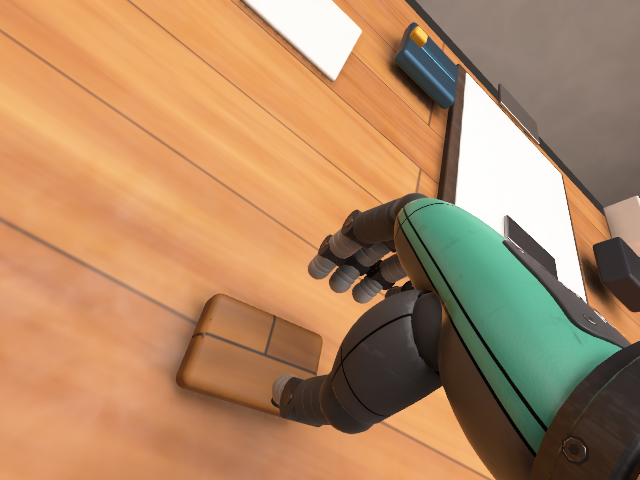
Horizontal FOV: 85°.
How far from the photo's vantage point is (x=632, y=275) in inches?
24.20

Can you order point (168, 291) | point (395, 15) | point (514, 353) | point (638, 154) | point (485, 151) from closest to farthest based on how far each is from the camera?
1. point (514, 353)
2. point (168, 291)
3. point (485, 151)
4. point (395, 15)
5. point (638, 154)

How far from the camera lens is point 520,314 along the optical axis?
0.077 metres

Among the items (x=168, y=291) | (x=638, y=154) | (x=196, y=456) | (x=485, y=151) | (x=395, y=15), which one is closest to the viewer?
(x=196, y=456)

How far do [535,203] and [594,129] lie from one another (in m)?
3.731

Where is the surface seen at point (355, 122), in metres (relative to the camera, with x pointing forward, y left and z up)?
(0.437, -0.045, 0.148)

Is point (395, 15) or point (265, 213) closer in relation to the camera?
point (265, 213)

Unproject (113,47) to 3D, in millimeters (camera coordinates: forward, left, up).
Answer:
(281, 168, 156)

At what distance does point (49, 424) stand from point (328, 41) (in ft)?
1.571

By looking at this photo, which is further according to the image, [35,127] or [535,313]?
[35,127]

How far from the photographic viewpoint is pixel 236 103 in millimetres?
334

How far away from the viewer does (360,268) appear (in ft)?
0.689

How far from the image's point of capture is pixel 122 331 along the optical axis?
0.689ft

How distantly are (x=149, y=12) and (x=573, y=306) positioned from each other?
38.9 centimetres

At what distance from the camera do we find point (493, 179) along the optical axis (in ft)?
1.866

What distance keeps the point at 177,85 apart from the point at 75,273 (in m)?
0.183

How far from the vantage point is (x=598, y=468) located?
5.0cm

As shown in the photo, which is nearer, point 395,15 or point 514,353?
point 514,353

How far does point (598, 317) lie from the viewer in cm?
8.2

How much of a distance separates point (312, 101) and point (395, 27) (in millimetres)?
345

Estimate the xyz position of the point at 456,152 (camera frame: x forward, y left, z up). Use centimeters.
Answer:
(53.7, -21.2, 13.6)

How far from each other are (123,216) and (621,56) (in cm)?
406.5

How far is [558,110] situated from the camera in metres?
3.361
